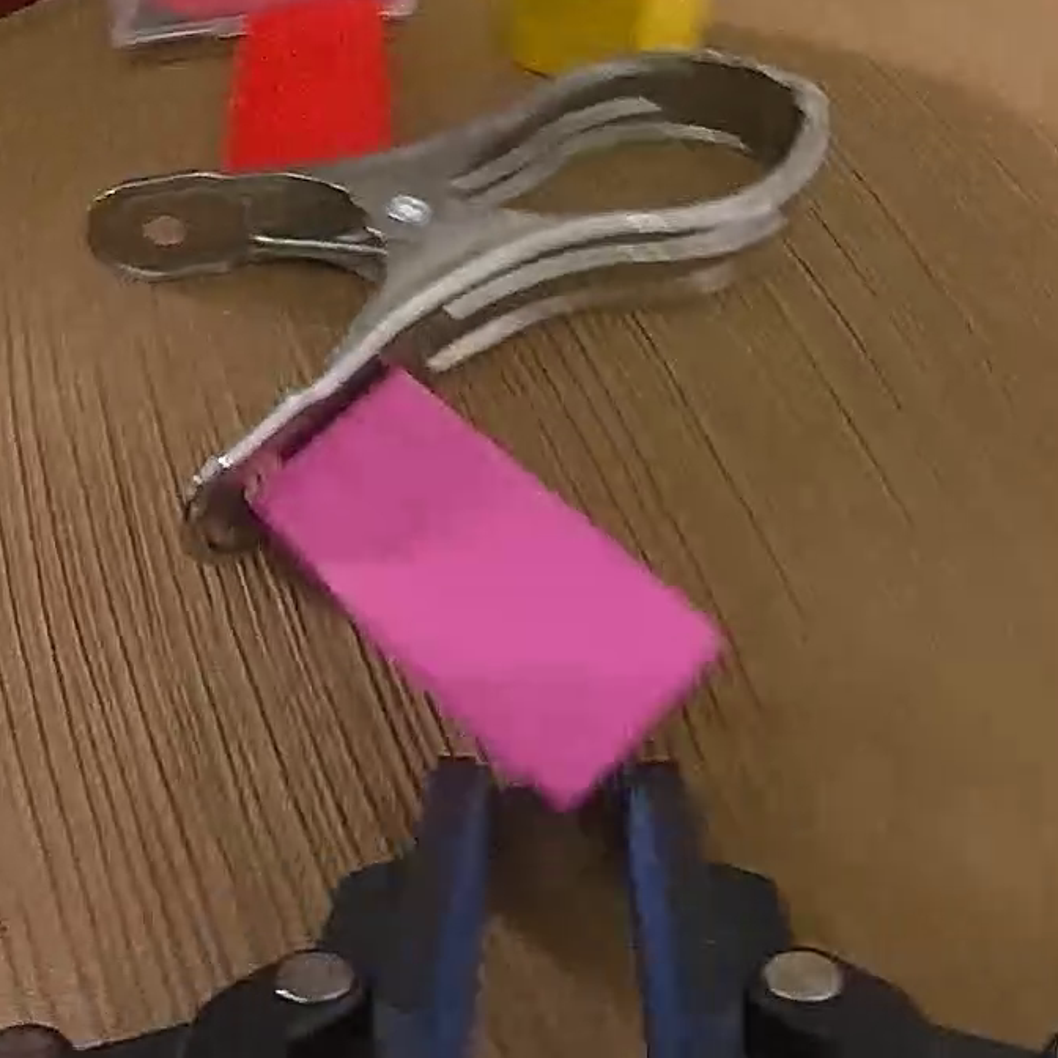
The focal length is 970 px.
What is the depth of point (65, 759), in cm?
15.0
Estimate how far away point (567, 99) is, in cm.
18.8
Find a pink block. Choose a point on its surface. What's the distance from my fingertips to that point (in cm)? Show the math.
Where the fingertips would meet: at (569, 810), depth ≈ 12.9 cm
Pink block: at (498, 595), depth ≈ 14.3 cm
Forward = object depth - fingertip depth = 14.3 - 12.9 = 1.4 cm
Right of the fingertips ≈ -1.0 cm
Down from the fingertips ≈ -2.9 cm
Distance = √(forward² + right² + down²) = √(1.4² + (-1.0)² + (-2.9)²) = 3.4 cm
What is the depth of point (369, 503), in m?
0.149
